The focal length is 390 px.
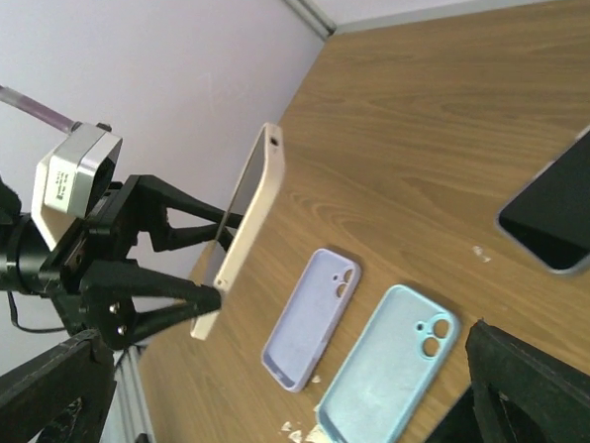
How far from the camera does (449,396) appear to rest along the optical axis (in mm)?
297

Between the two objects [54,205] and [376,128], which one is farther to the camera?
[376,128]

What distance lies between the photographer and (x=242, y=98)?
0.713 metres

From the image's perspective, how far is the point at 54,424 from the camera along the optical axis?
0.079 meters

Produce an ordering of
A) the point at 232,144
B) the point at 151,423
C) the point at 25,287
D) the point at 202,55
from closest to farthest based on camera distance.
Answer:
the point at 25,287, the point at 151,423, the point at 202,55, the point at 232,144

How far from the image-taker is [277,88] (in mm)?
739

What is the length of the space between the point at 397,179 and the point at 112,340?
0.321 metres

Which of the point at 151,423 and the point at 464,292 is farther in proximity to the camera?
the point at 151,423

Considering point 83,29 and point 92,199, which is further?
point 83,29

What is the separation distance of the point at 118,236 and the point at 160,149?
459 millimetres

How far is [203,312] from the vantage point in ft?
0.790

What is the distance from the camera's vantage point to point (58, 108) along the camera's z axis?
22.80 inches

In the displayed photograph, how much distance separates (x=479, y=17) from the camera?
441mm

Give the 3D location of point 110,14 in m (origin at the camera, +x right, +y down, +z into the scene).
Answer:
(-0.280, -0.314, 0.573)

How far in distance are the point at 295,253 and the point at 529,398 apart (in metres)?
0.439

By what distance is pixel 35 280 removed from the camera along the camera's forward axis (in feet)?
0.810

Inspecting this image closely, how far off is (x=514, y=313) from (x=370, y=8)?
52.2cm

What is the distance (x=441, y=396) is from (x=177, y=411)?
40.2 centimetres

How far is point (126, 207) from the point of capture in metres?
0.264

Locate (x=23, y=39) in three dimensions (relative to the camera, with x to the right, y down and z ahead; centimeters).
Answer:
(-38.4, -25.7, 53.1)

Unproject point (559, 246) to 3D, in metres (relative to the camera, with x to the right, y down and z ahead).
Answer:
(0.188, 0.018, 0.276)

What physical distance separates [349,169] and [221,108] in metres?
0.320

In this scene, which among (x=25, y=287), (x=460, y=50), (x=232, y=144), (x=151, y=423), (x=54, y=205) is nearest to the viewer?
(x=54, y=205)
